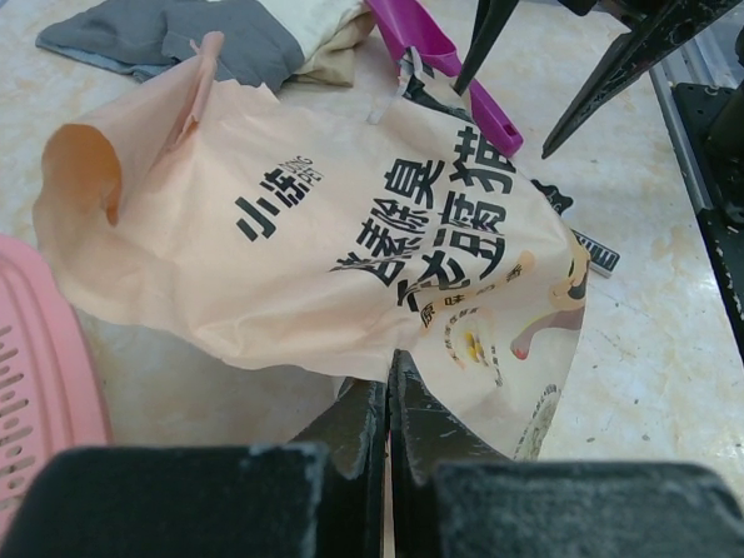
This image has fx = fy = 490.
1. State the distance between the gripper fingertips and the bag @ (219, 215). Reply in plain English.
Distance is 65 millimeters.
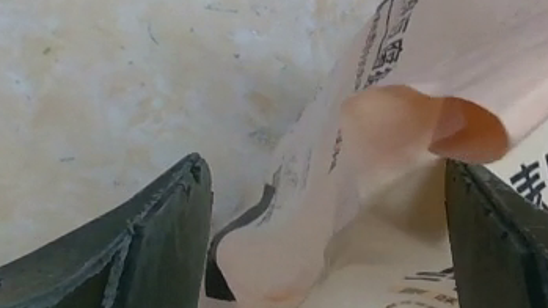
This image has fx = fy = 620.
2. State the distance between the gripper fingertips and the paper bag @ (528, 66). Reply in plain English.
Distance is 55 millimeters.
